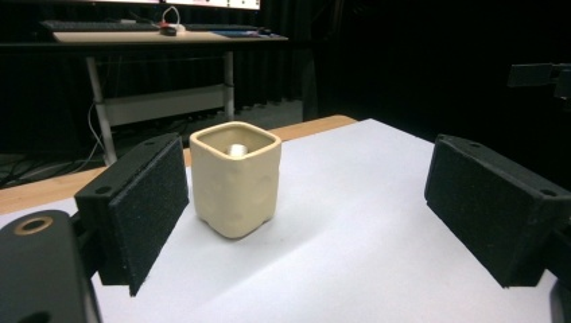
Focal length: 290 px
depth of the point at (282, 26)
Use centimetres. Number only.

260.9

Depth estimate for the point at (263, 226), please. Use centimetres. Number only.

35.8

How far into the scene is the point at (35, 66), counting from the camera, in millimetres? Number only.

1340

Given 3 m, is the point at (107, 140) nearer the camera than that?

Yes

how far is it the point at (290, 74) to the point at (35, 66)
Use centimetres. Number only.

193.2

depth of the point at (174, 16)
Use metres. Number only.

1.565

